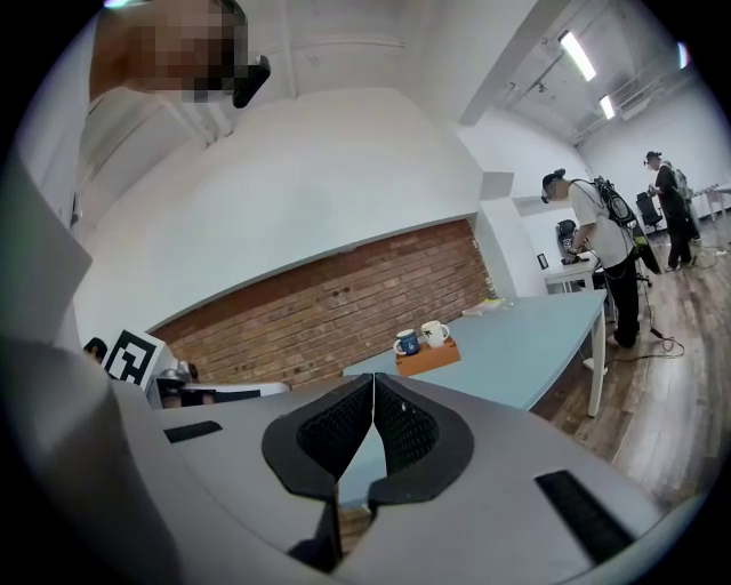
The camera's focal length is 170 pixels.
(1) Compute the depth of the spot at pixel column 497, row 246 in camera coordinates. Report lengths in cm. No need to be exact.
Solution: 106 cm.
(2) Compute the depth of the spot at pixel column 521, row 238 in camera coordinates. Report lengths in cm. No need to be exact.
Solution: 107 cm.
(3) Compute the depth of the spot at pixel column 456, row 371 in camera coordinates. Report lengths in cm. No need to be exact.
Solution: 54 cm.
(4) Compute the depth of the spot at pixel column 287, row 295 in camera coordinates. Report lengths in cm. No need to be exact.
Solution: 98 cm.
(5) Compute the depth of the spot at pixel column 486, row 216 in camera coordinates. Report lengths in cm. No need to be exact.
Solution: 106 cm.
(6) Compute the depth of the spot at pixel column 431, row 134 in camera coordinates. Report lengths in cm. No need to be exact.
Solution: 112 cm.
